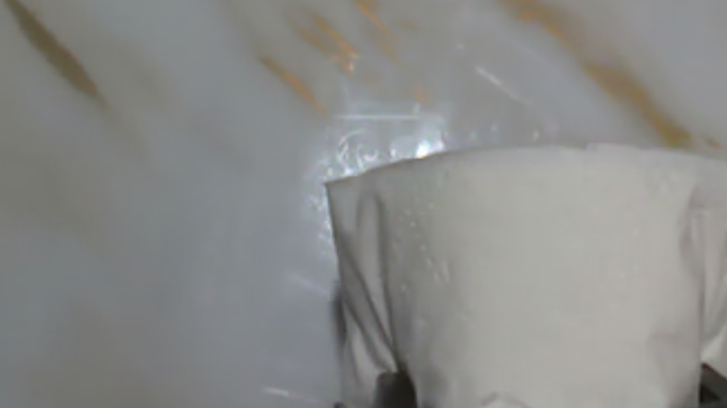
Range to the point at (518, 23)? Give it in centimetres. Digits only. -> 33.0
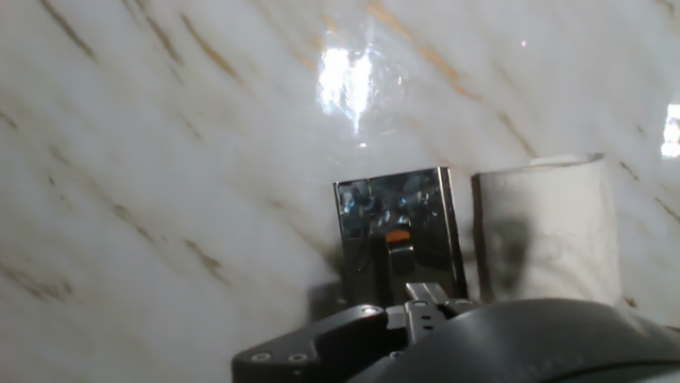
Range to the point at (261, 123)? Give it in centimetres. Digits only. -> 42.1
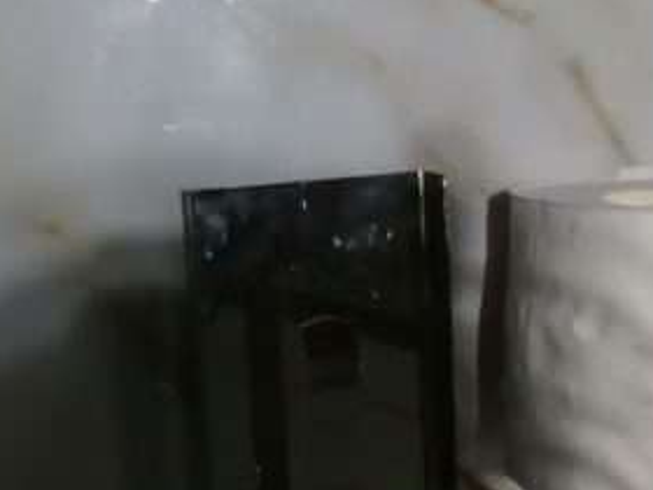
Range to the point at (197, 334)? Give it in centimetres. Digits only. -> 41.0
